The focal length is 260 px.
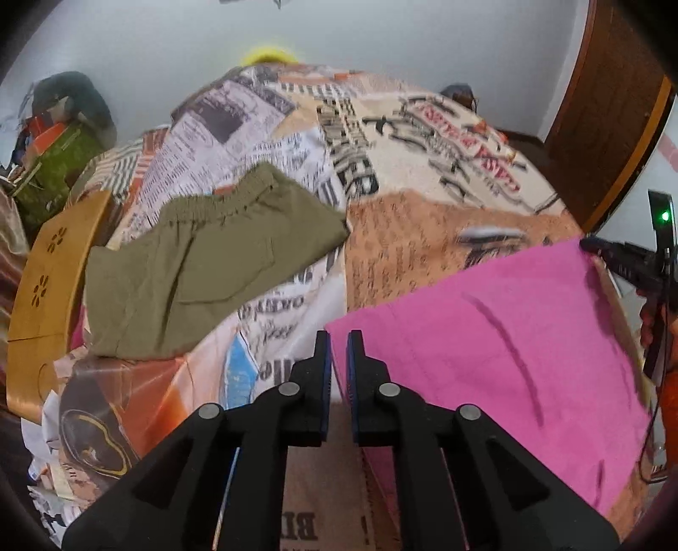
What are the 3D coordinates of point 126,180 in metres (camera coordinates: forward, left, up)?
(0.488, 0.571, 0.248)

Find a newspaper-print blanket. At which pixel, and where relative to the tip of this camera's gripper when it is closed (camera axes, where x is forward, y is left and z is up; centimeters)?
(424,161), offset (15.9, -10.5, 17.3)

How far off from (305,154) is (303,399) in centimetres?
35.2

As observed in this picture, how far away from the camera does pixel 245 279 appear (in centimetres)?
24.7

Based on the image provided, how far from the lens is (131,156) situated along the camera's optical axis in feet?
1.703

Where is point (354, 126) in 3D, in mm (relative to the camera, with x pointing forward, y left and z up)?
(393, -24, 249)

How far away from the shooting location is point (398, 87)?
441 millimetres

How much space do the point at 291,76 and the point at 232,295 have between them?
18.14 inches

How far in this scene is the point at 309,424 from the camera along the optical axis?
0.067 meters

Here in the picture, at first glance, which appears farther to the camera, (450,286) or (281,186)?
(281,186)

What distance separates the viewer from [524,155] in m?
1.422

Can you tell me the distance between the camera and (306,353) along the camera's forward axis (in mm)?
150

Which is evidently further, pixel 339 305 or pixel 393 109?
pixel 393 109

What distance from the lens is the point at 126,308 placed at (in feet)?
0.696

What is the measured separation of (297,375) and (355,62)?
141.4cm

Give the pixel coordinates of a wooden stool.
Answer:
[43,297]

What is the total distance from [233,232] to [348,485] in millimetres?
273

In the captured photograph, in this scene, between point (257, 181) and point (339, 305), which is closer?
point (339, 305)

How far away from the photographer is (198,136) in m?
0.358
